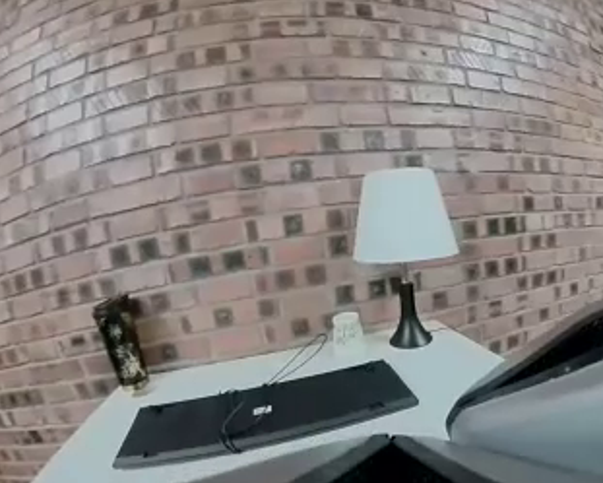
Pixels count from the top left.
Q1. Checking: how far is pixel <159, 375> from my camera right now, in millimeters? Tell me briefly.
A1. Pixel <159, 375> has a depth from the camera of 661 millimeters.

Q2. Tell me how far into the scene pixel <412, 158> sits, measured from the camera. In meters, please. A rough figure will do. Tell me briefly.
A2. The camera is separated from pixel <412, 158> by 0.70 meters.

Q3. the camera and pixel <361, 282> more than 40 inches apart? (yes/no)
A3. No

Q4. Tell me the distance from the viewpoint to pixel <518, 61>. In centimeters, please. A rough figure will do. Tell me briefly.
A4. Along the camera's viewing axis, pixel <518, 61> is 71 centimeters out.

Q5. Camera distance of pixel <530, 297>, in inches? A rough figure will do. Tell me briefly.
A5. In this image, the depth of pixel <530, 297> is roughly 28 inches.

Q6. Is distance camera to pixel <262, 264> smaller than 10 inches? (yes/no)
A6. No

